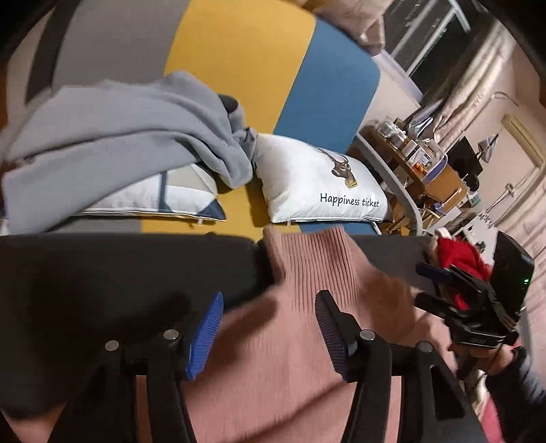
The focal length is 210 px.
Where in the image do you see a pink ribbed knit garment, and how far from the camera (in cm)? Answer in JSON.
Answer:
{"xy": [300, 273], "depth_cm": 18.7}

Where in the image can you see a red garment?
(457, 256)

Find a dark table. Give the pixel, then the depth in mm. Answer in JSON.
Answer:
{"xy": [119, 273], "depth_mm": 127}

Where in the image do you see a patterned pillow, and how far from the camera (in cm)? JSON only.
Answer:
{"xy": [171, 198], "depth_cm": 33.6}

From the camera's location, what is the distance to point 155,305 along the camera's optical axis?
12.8 centimetres

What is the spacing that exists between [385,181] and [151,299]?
808mm

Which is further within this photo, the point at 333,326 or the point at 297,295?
the point at 297,295

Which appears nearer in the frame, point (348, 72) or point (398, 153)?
point (348, 72)

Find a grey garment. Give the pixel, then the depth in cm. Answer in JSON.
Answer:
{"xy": [119, 136], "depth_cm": 25.1}

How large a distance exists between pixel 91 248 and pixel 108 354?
4.66 inches

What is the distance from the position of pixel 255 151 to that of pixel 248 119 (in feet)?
0.414

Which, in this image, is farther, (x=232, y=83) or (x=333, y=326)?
(x=232, y=83)

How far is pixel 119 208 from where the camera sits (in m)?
0.284

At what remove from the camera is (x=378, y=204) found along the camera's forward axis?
0.629m

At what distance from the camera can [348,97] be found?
1.997 feet

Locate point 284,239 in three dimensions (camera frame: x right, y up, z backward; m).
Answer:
(0.015, -0.002, -0.207)

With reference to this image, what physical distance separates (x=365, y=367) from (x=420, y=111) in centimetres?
168.0

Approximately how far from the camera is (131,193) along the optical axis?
0.289 m

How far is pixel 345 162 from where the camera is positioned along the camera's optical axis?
2.008 feet

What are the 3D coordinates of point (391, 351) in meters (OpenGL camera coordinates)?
(0.046, -0.042, -0.061)

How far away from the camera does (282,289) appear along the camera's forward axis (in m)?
0.169

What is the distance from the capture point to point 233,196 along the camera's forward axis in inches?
19.58
